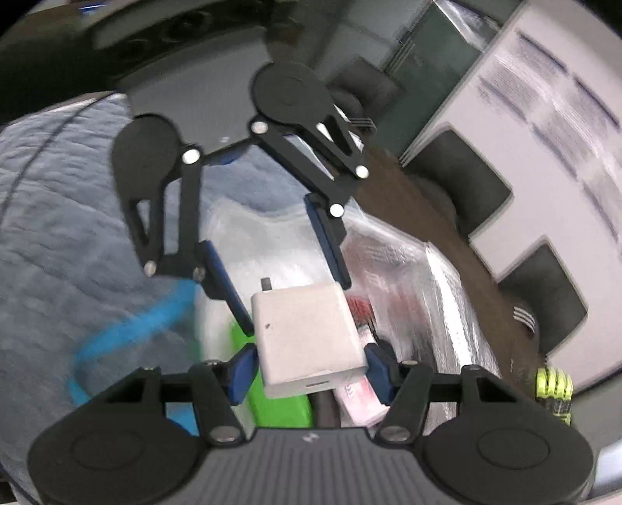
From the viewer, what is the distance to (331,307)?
5.29 inches

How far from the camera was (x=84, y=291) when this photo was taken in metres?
0.275

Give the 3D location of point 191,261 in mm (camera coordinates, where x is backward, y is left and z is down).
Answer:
(-156, 68, -11)

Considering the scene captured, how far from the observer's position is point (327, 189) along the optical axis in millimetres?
170

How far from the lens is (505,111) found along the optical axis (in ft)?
5.931

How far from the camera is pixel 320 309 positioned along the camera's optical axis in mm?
133

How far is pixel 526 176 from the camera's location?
189.1cm

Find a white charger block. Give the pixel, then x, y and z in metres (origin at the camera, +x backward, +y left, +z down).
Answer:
(306, 333), at (-0.125, 0.001, 0.023)

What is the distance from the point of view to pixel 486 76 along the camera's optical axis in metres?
1.787

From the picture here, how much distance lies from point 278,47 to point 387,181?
6.788 ft

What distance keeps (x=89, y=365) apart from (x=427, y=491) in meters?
0.334

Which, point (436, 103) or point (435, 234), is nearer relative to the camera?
point (435, 234)

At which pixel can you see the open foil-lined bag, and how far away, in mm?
[427,280], 364 mm

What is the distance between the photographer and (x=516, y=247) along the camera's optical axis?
2156mm

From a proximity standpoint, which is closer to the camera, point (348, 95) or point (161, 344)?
point (161, 344)

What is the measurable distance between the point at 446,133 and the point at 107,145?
1288 millimetres

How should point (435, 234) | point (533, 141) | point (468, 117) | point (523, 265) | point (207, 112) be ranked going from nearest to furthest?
point (207, 112), point (435, 234), point (523, 265), point (533, 141), point (468, 117)

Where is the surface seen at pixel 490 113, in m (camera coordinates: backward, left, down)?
(-1.922, -1.645, -1.515)

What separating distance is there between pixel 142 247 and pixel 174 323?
0.633 feet
